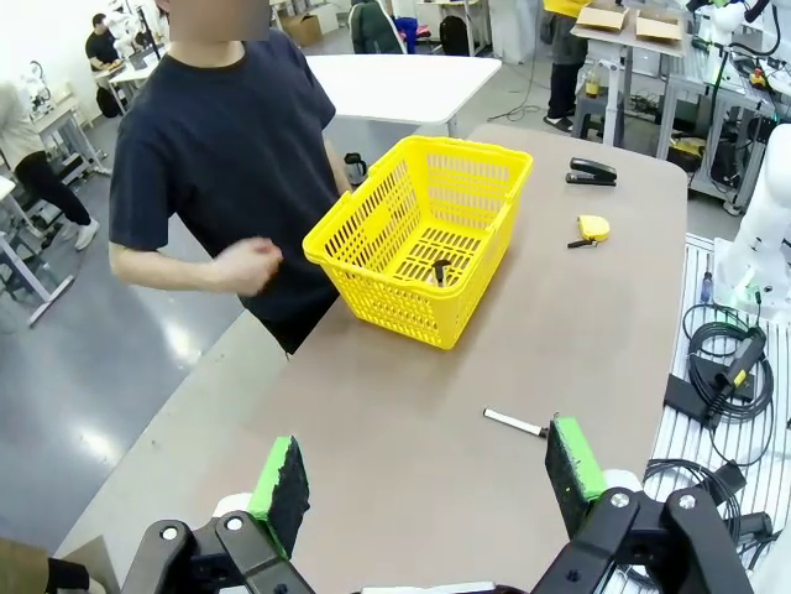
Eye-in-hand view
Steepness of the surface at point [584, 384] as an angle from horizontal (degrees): 0
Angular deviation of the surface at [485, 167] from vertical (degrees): 5
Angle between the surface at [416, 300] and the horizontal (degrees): 75
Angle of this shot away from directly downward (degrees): 42
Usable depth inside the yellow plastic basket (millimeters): 184
